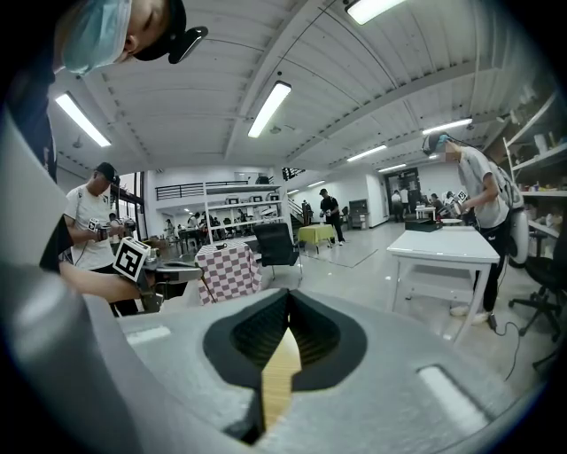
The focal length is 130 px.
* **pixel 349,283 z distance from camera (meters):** 1.77
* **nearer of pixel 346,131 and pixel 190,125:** pixel 190,125
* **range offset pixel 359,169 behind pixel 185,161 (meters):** 2.24
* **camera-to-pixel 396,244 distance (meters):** 0.73
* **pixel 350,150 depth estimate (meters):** 4.06
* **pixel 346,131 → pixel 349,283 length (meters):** 3.57
